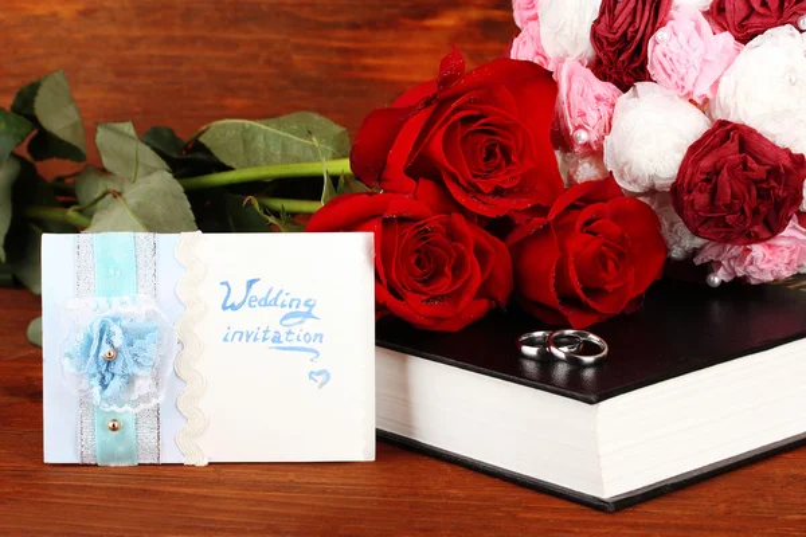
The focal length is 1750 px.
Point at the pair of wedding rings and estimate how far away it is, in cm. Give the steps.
Location: (563, 347)
Edge pixels: (516, 343), (607, 349)
Span in pixels = √((607 − 516)² + (349 − 343)²) = 91 px
Physical span ≈ 3.2 cm
Distance from the camera = focal length × physical span / span in pixels = 1750 × 3.2 / 91 = 61.5 cm
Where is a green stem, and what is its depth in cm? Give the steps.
Location: (265, 173)
Edge pixels: (179, 183), (348, 164)
Span in pixels = √((348 − 179)² + (183 − 164)²) = 170 px
Physical span ≈ 7.7 cm
Distance from the camera = focal length × physical span / span in pixels = 1750 × 7.7 / 170 = 79.3 cm
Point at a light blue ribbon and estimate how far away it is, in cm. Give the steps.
Location: (114, 285)
Edge pixels: (114, 234), (117, 465)
Span in pixels = √((117 − 114)² + (465 − 234)²) = 231 px
Physical span ≈ 7.9 cm
Distance from the camera = focal length × physical span / span in pixels = 1750 × 7.9 / 231 = 59.8 cm
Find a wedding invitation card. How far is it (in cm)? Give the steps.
Location: (208, 347)
Edge pixels: (45, 349), (372, 347)
Span in pixels = √((372 − 45)² + (349 − 347)²) = 327 px
Physical span ≈ 11.2 cm
Distance from the camera = focal length × physical span / span in pixels = 1750 × 11.2 / 327 = 59.9 cm
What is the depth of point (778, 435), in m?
0.623
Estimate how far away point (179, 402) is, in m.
0.596
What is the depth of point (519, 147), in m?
0.645
